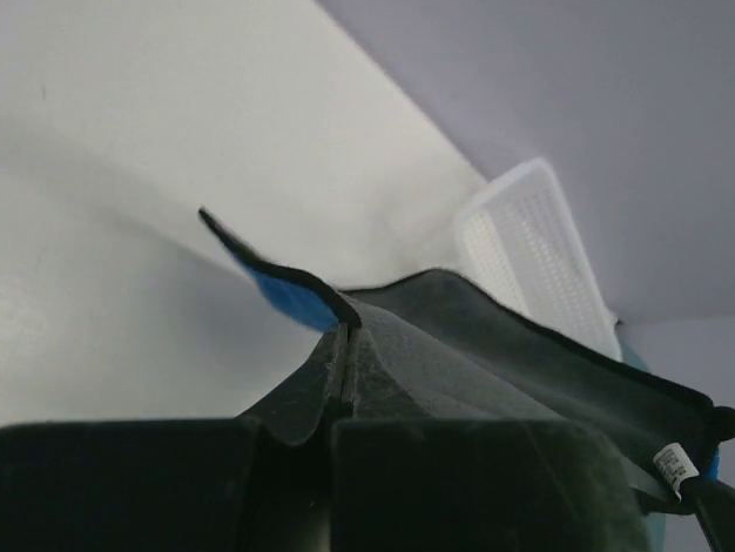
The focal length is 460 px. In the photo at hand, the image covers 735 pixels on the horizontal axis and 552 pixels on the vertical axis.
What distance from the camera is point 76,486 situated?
0.031 m

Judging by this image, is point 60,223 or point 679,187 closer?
point 60,223

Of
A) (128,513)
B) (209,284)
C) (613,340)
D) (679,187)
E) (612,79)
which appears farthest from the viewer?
(613,340)

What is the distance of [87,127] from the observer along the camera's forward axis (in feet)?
1.210

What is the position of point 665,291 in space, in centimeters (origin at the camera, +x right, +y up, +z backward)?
(51.6, -2.7, -78.7)

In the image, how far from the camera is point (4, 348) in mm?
309

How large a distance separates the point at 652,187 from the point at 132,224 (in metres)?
0.616

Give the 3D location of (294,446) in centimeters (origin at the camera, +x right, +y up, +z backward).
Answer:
(-0.7, -1.7, -4.4)

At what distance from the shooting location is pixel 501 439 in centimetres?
3.3

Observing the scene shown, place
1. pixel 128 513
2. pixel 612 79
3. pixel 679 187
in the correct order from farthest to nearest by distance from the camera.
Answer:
pixel 679 187
pixel 612 79
pixel 128 513

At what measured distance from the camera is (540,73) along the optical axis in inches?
20.28

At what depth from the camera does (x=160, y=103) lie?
411 mm

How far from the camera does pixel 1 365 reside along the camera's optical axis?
0.307 m

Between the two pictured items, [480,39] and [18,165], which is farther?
[480,39]

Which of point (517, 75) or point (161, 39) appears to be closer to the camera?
point (161, 39)

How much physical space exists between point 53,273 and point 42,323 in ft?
0.123

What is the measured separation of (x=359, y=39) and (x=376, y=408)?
22.14 inches

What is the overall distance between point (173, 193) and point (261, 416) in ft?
1.230

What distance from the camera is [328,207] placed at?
513 mm

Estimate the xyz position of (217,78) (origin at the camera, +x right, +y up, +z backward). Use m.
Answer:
(-0.147, 0.194, -0.452)

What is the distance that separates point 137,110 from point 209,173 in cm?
7.7

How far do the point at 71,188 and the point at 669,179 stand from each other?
0.657 m

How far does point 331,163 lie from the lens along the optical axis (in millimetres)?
528
